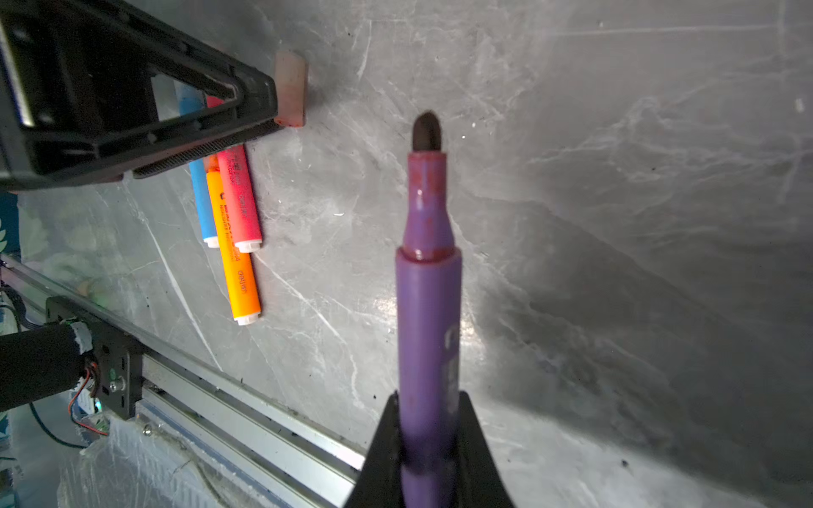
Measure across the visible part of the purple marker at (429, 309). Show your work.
Actual size ≈ 1.3 cm
Edge pixels: (398, 309), (460, 309)
Apparent size = 460 - 398 = 62 px
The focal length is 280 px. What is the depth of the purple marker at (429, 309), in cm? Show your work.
Distance = focal length × actual size / apparent size = 280 × 1.3 / 62 = 5.9 cm
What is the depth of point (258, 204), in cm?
19.3
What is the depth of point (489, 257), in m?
0.13
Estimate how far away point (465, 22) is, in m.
0.13
